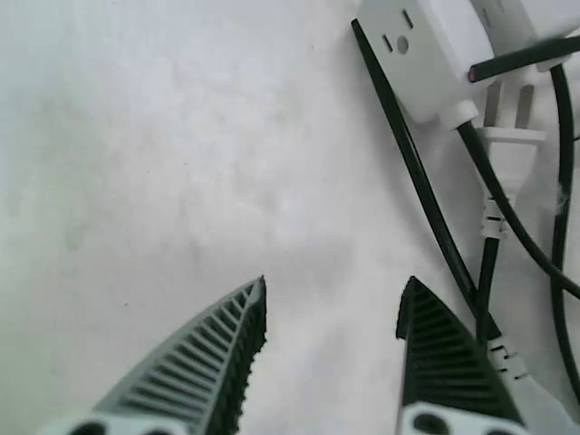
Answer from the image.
> When you look at this picture and think about how far things are from the camera, which would you say is nearer, the spot at pixel (499,259) or the spot at pixel (176,378)?
the spot at pixel (176,378)
> Tell me the distance from the viewpoint to the loose white plug at (507,154).
~127 millimetres
> Give me the depth of the spot at pixel (345,312).
~142 millimetres
